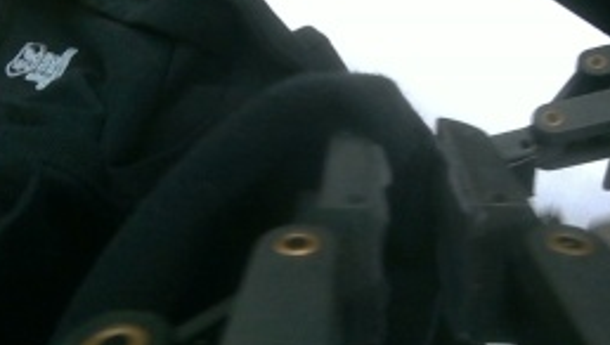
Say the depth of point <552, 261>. Maybe 6 centimeters.
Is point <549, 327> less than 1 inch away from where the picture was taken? No.
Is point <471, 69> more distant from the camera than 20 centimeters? Yes.
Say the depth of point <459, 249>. 8 centimeters.
